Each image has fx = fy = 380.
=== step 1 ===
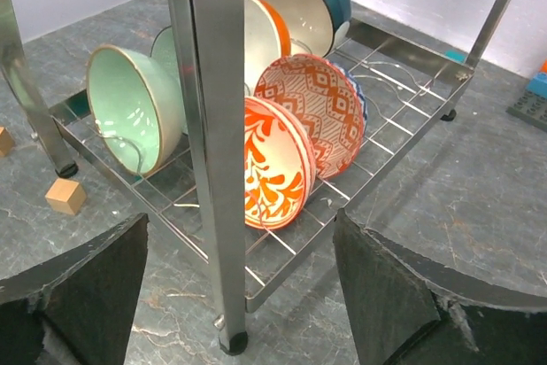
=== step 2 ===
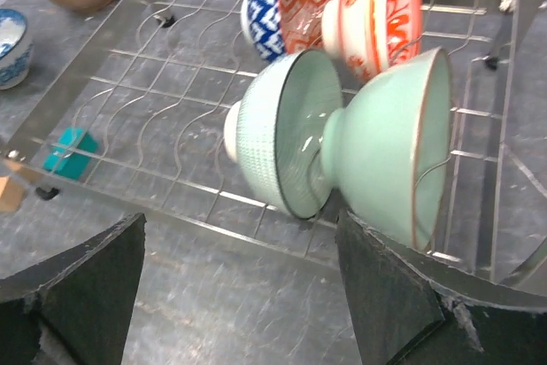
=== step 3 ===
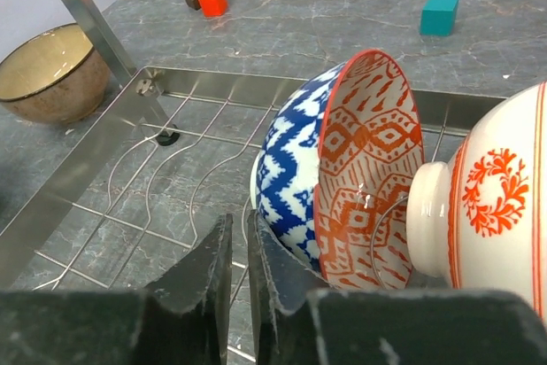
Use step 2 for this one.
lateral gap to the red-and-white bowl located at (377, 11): right 9.0 centimeters
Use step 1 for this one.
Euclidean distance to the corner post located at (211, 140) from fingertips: 3.5 centimeters
